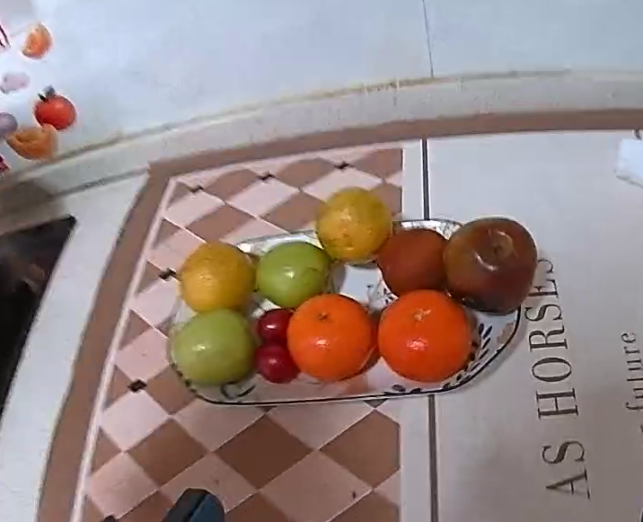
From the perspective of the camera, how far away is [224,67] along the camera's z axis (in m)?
0.577

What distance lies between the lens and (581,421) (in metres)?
0.336

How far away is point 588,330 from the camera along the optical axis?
380 millimetres

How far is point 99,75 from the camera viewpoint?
1.916 ft

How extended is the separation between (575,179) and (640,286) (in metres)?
0.136

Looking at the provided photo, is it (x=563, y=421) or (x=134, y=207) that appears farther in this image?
(x=134, y=207)

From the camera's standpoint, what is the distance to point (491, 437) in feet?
1.142

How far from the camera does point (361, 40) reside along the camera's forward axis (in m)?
0.539

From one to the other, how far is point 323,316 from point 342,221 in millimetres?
76

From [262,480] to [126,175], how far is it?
456 millimetres

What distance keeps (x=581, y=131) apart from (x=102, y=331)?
523mm

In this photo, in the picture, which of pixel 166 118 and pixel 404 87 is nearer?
pixel 404 87

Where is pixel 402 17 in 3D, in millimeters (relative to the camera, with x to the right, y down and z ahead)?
(70, -244, 512)

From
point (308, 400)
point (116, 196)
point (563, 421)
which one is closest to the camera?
point (563, 421)

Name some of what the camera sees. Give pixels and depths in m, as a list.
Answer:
- oval patterned fruit plate (488, 351): 0.367 m

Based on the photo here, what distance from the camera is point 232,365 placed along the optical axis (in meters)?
0.394

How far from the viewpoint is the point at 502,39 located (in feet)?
1.689

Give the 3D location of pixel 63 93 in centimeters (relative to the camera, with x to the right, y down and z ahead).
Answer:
(-31.9, -20.9, 60.4)
